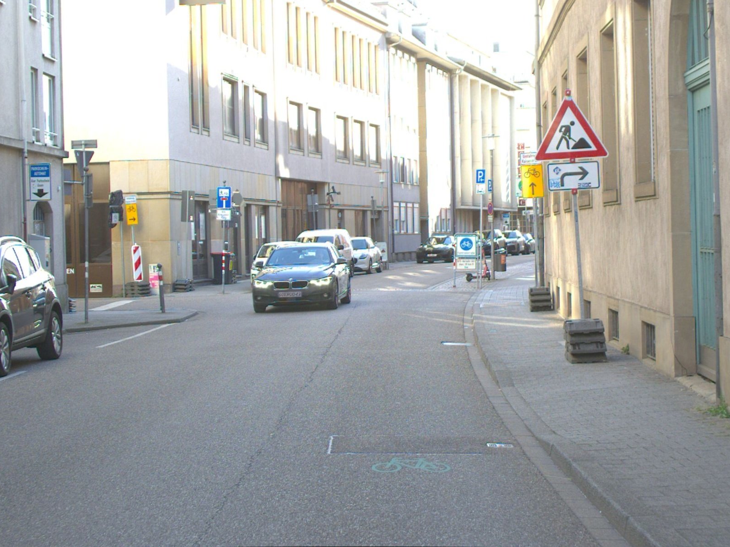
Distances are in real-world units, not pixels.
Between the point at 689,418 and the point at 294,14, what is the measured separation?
5159cm

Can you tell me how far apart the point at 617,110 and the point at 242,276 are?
3243 centimetres

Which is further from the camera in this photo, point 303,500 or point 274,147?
point 274,147

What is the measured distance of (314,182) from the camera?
2651 inches

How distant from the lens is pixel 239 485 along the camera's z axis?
9.80 metres

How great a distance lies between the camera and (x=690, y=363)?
15010mm

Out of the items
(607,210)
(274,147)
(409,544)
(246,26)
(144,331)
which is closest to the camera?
(409,544)

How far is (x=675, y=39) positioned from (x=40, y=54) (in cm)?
1963

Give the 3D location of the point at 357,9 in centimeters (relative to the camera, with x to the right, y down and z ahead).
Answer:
(-33, -1222, 7287)

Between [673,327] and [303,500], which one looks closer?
[303,500]

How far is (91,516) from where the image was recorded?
8670mm

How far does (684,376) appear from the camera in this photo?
1517 centimetres

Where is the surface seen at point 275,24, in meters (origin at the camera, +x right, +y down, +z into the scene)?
(-3.42, -9.46, 59.64)

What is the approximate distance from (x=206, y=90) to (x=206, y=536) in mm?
42237

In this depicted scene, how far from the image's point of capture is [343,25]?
232 ft

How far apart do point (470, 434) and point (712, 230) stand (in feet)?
12.6

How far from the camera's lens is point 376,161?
250ft

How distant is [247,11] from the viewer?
183 feet

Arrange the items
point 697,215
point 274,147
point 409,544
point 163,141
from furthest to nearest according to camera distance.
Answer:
point 274,147 → point 163,141 → point 697,215 → point 409,544

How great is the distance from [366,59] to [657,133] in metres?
58.5

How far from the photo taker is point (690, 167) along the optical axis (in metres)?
15.0

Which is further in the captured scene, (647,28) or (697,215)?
(647,28)

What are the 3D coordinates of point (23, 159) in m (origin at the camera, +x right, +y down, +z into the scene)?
(-6.78, -2.25, 30.97)
